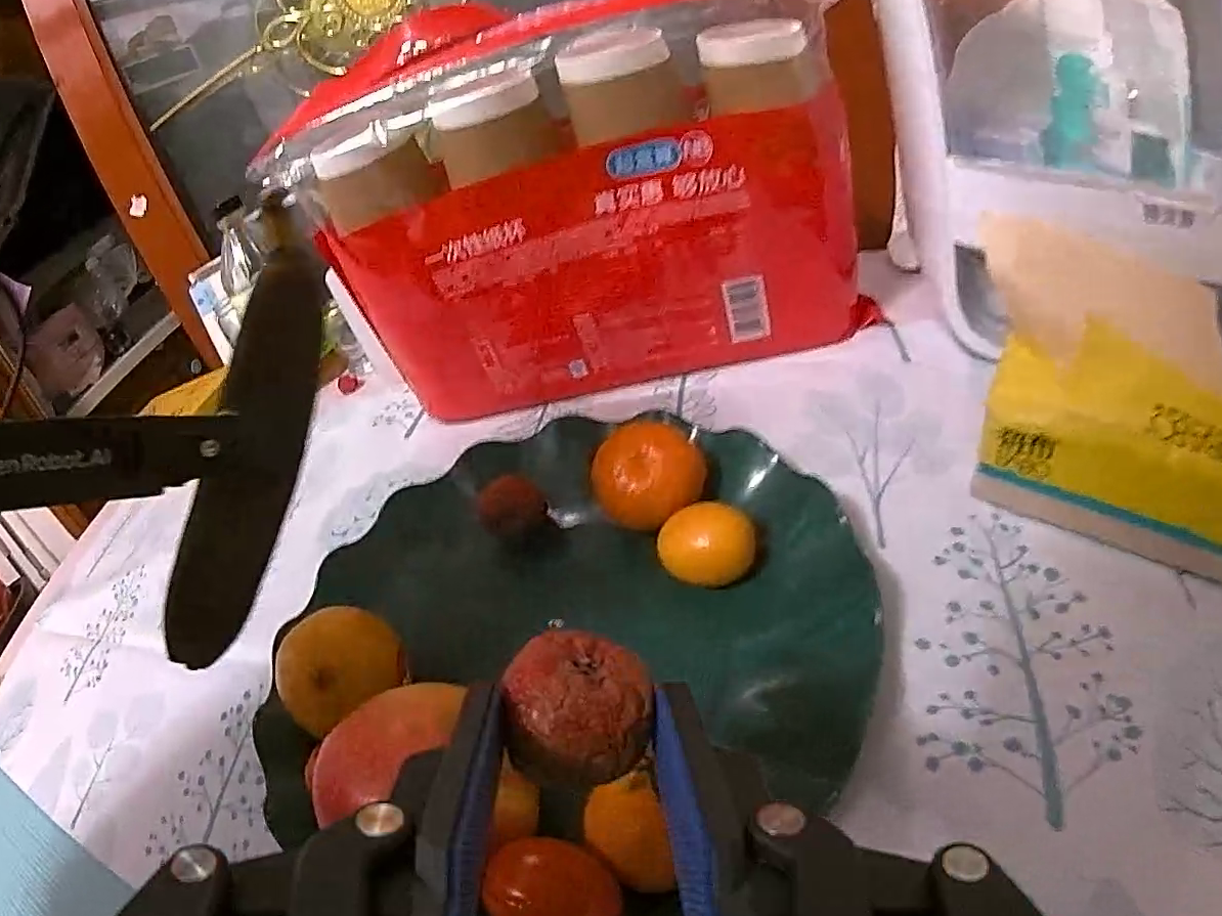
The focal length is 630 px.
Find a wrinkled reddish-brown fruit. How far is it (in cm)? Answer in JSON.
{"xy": [575, 704], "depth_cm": 10.9}
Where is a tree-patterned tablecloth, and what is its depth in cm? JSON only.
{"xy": [1087, 704], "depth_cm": 15.0}
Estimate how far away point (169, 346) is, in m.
1.293
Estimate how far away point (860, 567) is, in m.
0.193
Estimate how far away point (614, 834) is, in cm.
14.5
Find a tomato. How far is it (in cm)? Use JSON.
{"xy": [550, 893], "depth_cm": 13.2}
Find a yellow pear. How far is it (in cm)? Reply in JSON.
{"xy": [335, 663], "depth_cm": 20.4}
